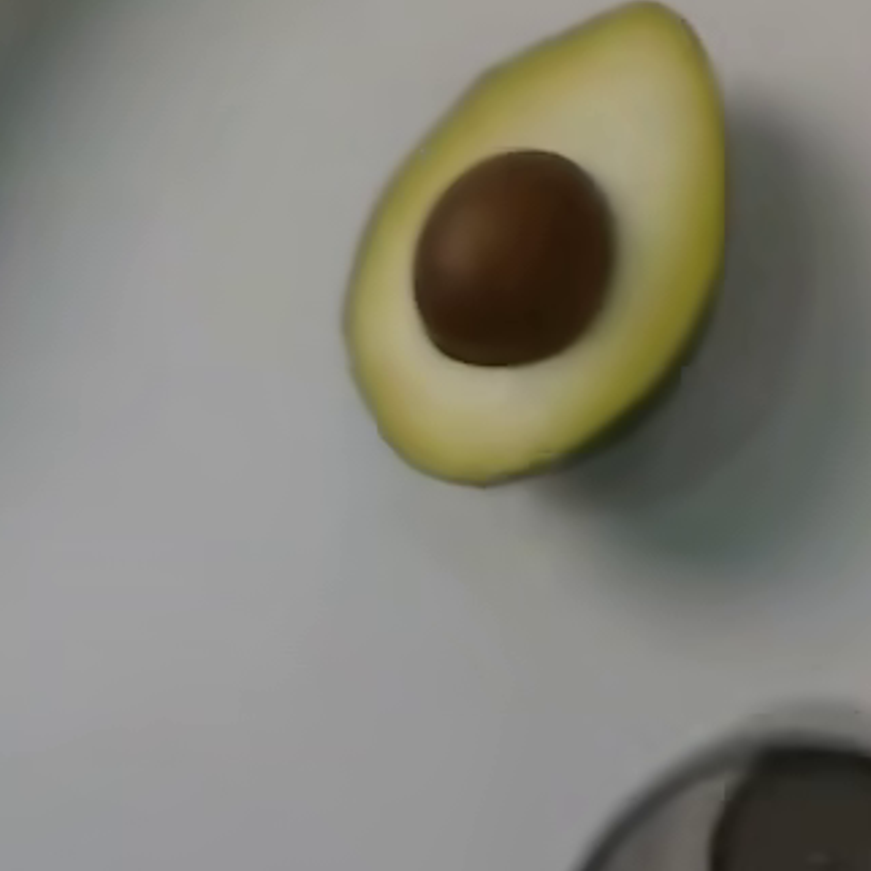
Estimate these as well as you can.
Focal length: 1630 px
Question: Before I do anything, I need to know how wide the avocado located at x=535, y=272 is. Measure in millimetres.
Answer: 83

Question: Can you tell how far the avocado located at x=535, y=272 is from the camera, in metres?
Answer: 0.270

